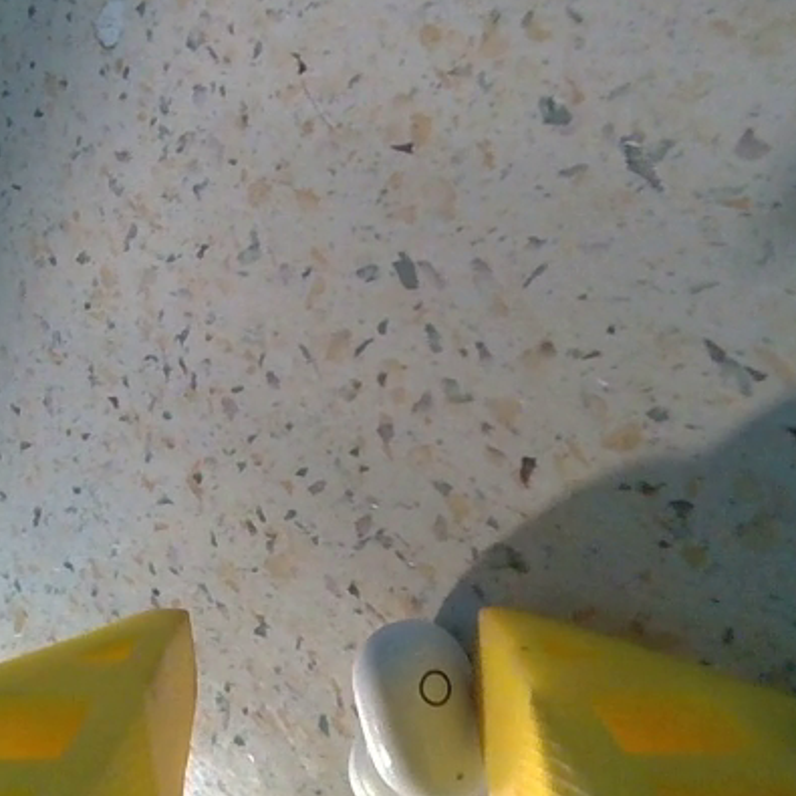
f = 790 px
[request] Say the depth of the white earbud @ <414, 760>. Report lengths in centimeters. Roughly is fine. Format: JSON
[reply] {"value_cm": 10}
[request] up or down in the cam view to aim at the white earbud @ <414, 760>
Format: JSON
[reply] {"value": "down"}
